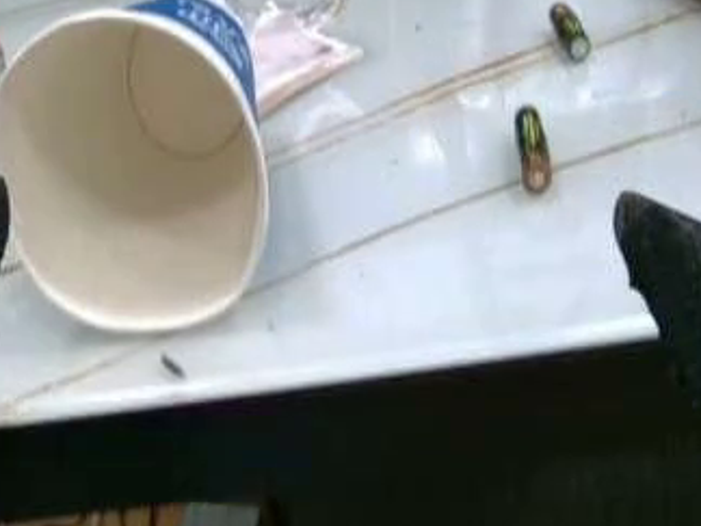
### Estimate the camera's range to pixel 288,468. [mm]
231

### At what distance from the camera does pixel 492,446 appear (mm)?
235

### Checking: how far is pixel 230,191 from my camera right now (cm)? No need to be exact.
28

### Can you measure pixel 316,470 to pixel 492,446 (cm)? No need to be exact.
6

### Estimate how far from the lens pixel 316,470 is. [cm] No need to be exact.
23

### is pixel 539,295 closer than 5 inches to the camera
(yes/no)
No.

